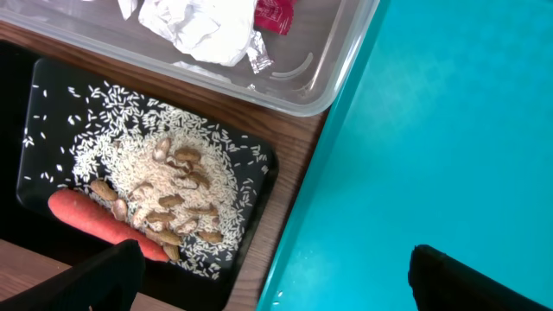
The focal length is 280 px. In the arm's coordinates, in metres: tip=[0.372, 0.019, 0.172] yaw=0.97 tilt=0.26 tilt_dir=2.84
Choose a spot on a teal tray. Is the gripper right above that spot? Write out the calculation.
Teal tray: at (430, 169)
Spot straight below the gripper: (292, 154)
Offset right in the image ≈ 0.130 m
Offset up in the image ≈ -0.011 m
Image right, in the arm's axes = (cos(yaw), sin(yaw)) = (cos(0.97), sin(0.97)) = (0.565, 0.825)
Image up, in the arm's axes = (-sin(yaw), cos(yaw)) = (-0.825, 0.565)
Move = offset right * image right + offset up * image up = 0.130 * (0.565, 0.825) + (-0.011) * (-0.825, 0.565) = (0.083, 0.101) m
Target = tip + move = (0.372, 0.019) + (0.083, 0.101) = (0.455, 0.120) m
Length of the move = sqrt(0.083^2 + 0.101^2) = 0.131 m
Lined up (within 0.02 m)? 0.131 >= 0.02, so no
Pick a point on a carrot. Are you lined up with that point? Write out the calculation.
Carrot: at (73, 207)
Spot straight below the gripper: (292, 154)
Offset right in the image ≈ -0.217 m
Offset up in the image ≈ -0.057 m
Image right, in the arm's axes = (cos(yaw), sin(yaw)) = (cos(0.97), sin(0.97)) = (0.565, 0.825)
Image up, in the arm's axes = (-sin(yaw), cos(yaw)) = (-0.825, 0.565)
Move = offset right * image right + offset up * image up = -0.217 * (0.565, 0.825) + (-0.057) * (-0.825, 0.565) = (-0.076, -0.211) m
Target = tip + move = (0.372, 0.019) + (-0.076, -0.211) = (0.296, -0.192) m
Length of the move = sqrt((-0.076)^2 + (-0.211)^2) = 0.224 m
Lined up (within 0.02 m)? 0.224 >= 0.02, so no
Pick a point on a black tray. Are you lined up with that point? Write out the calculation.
Black tray: at (196, 293)
Spot straight below the gripper: (292, 154)
Offset right in the image ≈ -0.098 m
Offset up in the image ≈ -0.149 m
Image right, in the arm's axes = (cos(yaw), sin(yaw)) = (cos(0.97), sin(0.97)) = (0.565, 0.825)
Image up, in the arm's axes = (-sin(yaw), cos(yaw)) = (-0.825, 0.565)
Move = offset right * image right + offset up * image up = -0.098 * (0.565, 0.825) + (-0.149) * (-0.825, 0.565) = (0.068, -0.165) m
Target = tip + move = (0.372, 0.019) + (0.068, -0.165) = (0.440, -0.146) m
Length of the move = sqrt(0.068^2 + (-0.165)^2) = 0.178 m
Lined up (within 0.02 m)? 0.178 >= 0.02, so no
